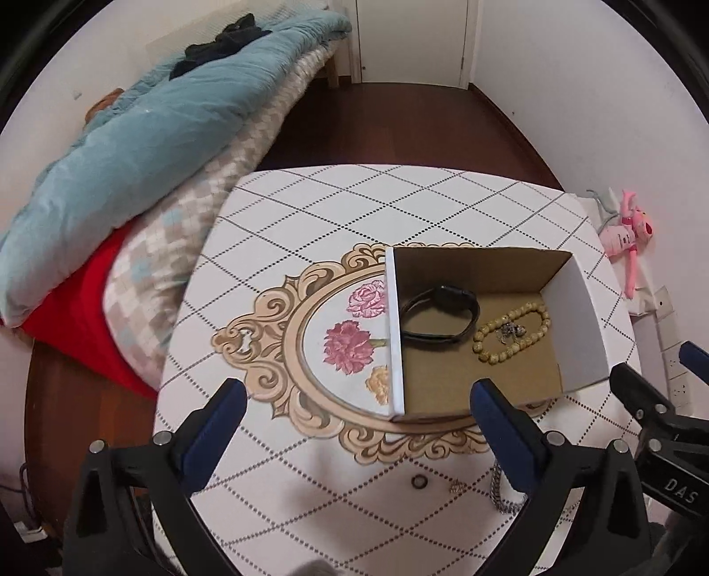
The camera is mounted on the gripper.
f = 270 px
<question>how far the spot at <559, 197> from the spot at <232, 156>
(Unit: mm)</question>
<answer>559 millimetres.</answer>
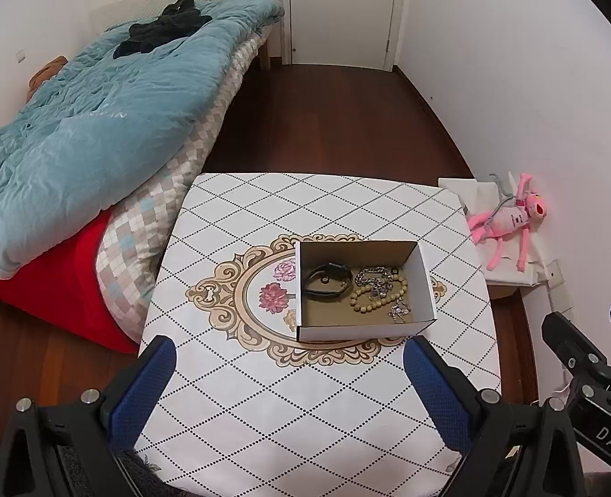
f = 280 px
<question>how far the spot at <369, 297> from the spot at <408, 351>
(Unit: mm)</question>
<answer>298 millimetres.</answer>
